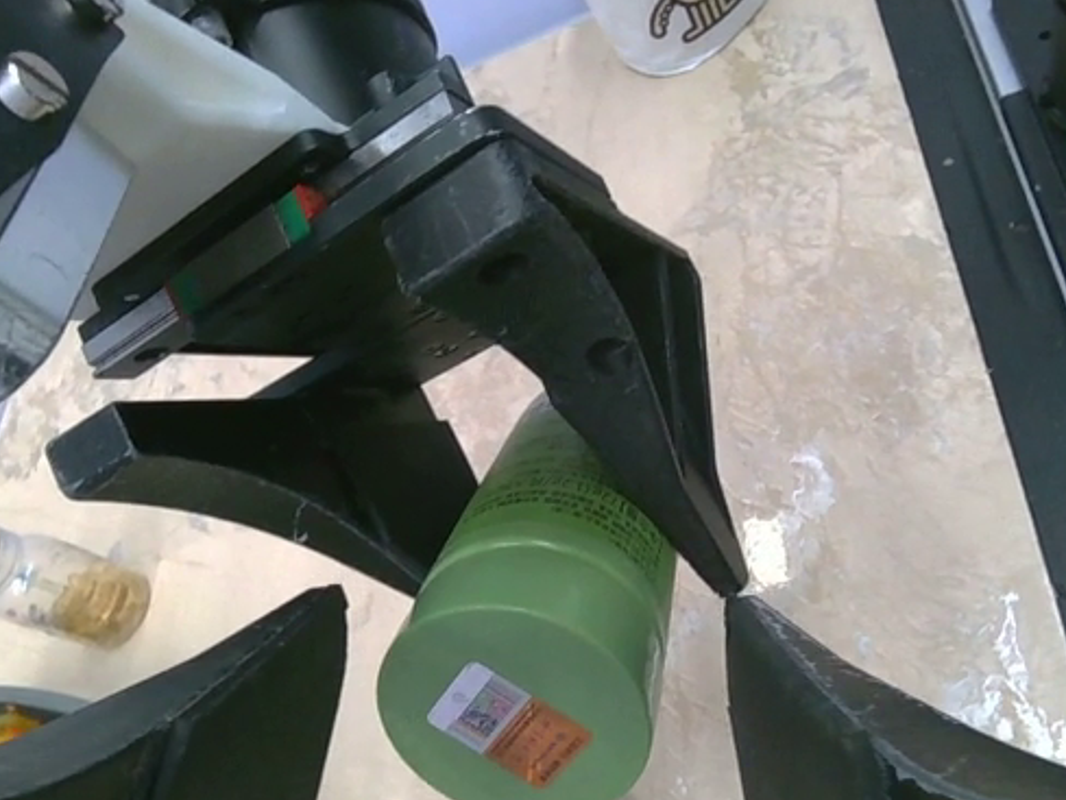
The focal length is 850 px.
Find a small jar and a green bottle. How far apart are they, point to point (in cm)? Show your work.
Small jar: at (35, 580), depth ≈ 45.8 cm
Green bottle: at (519, 676), depth ≈ 14.3 cm
Offset across the image ≈ 28.7 cm
Depth offset = 45.8 − 14.3 = 31.5 cm
Total distance = √(offset across the image² + depth offset²) = √(28.7² + 31.5²) = 42.6 cm
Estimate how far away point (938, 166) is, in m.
0.41
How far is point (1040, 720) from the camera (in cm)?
29.6
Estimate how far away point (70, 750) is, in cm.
8.1
